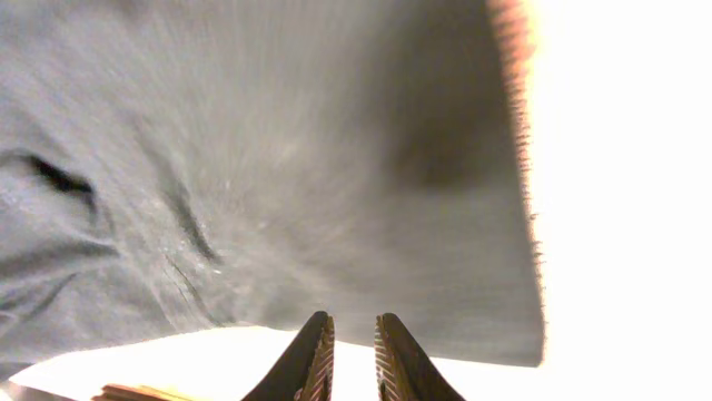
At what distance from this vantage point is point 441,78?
0.405 ft

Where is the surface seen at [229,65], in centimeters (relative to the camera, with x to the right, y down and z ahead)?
(-5.1, -5.5, 14.9)

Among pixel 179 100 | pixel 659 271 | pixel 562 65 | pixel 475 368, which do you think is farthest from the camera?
pixel 475 368

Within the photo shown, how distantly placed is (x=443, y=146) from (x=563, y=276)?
0.241ft

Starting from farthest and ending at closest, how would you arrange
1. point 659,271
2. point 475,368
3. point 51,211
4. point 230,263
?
point 51,211, point 230,263, point 475,368, point 659,271

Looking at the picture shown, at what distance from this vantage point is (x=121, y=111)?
0.18 m

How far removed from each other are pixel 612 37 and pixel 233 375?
317 mm

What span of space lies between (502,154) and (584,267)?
5.8cm

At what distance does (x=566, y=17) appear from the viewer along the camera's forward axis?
0.10m

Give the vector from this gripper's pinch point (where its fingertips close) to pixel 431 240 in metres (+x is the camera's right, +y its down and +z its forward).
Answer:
(0.034, -0.017, 0.063)

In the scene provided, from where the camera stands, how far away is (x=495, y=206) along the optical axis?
0.14 metres

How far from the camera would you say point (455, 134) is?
0.431ft

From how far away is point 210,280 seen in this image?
22.9 centimetres

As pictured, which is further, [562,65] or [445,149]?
[445,149]

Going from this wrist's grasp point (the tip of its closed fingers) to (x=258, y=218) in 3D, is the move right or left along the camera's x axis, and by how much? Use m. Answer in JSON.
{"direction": "left", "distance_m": 0.049}

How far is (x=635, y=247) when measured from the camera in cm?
13.0

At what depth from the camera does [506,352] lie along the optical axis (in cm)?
17.6

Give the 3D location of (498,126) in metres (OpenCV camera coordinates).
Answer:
(0.051, -0.025, 0.125)

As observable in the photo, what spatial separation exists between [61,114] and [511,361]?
0.27 meters

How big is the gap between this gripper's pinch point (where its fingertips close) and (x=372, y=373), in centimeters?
14.7

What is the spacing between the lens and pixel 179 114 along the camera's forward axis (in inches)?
6.77

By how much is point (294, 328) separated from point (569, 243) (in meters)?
0.16

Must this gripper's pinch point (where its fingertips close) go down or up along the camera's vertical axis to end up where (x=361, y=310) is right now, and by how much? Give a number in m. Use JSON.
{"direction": "down", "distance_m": 0.025}

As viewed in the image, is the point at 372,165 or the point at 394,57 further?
the point at 372,165

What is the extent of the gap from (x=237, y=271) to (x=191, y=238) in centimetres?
3.3

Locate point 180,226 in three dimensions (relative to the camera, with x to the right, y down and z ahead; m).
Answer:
(-0.102, 0.016, 0.213)

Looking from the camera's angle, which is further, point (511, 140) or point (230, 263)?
point (230, 263)
